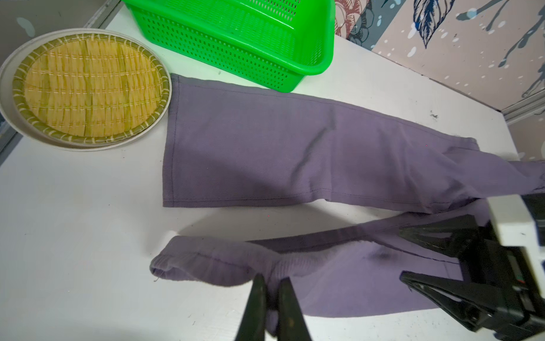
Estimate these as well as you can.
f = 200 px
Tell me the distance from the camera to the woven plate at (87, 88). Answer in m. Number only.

0.284

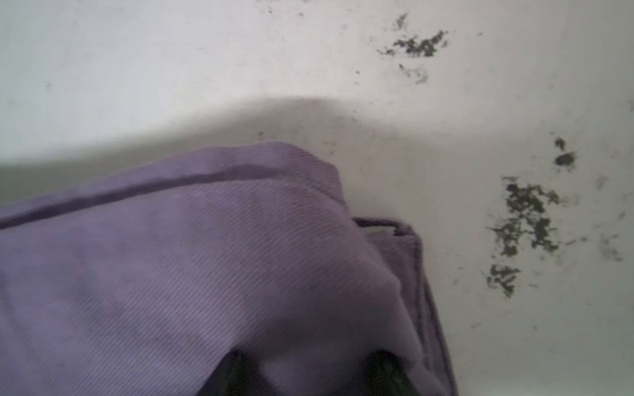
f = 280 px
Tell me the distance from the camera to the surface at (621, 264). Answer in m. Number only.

0.115

